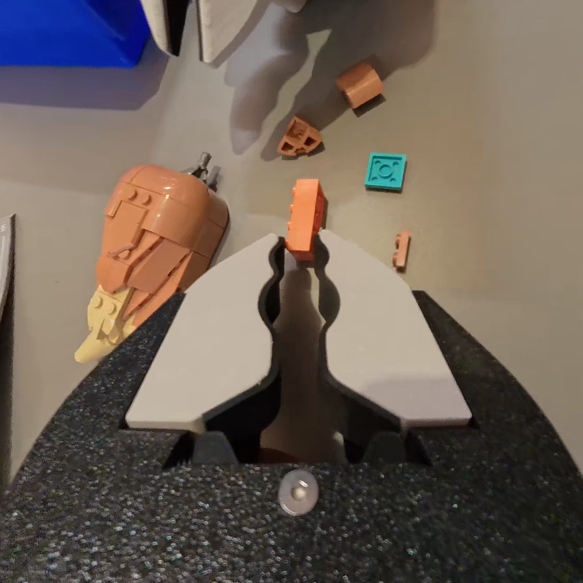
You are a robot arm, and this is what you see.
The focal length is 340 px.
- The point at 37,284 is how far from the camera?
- About 19.5 cm
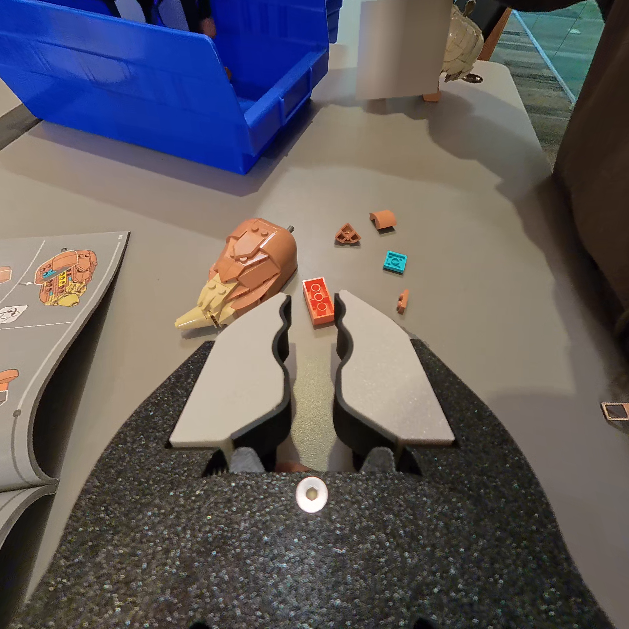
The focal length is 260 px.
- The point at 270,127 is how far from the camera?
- About 24.7 cm
